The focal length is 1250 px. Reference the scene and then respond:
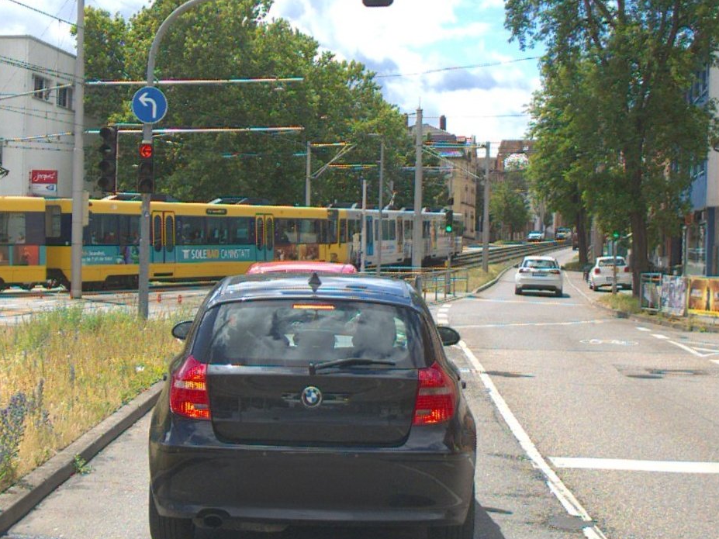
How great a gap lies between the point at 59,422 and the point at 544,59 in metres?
35.6

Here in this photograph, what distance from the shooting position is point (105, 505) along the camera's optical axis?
7.69m

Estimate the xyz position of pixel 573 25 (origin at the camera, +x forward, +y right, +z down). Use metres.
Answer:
(43.01, 7.16, -7.84)

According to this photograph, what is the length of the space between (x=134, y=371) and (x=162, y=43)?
64312mm

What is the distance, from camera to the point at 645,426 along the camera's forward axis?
40.2 feet

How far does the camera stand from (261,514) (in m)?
5.95

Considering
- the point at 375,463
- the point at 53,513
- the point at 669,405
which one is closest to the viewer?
the point at 375,463

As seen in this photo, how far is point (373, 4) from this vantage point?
2029cm

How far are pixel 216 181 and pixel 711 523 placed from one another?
67186mm

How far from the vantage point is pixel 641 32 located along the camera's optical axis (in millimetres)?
38496

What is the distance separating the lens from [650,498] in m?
8.52

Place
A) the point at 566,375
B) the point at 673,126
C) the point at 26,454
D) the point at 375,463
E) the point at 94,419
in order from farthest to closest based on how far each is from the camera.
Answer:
the point at 673,126
the point at 566,375
the point at 94,419
the point at 26,454
the point at 375,463

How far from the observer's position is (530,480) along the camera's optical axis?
9147mm

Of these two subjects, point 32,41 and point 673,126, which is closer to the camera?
point 673,126

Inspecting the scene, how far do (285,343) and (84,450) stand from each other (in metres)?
2.40

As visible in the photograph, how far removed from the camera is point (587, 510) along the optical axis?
8123 millimetres

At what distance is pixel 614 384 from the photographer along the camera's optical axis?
16.2m

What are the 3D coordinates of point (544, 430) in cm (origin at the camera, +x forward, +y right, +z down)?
(1188, 171, 143)

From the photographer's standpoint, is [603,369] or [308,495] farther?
[603,369]

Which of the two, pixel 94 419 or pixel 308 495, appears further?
pixel 94 419

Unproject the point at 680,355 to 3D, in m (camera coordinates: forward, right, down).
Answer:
(21.28, 5.28, 1.35)

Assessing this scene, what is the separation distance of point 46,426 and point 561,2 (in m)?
34.5

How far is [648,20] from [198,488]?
3649 centimetres
